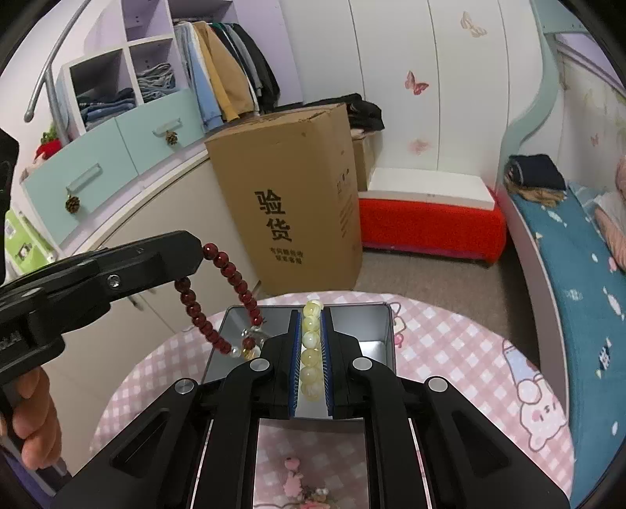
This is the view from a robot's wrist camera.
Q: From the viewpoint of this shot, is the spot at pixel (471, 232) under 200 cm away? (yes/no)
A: yes
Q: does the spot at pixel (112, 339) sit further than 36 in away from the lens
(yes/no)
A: no
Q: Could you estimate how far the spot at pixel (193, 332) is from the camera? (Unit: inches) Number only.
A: 11.1
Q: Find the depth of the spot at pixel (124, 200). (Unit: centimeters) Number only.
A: 62.3
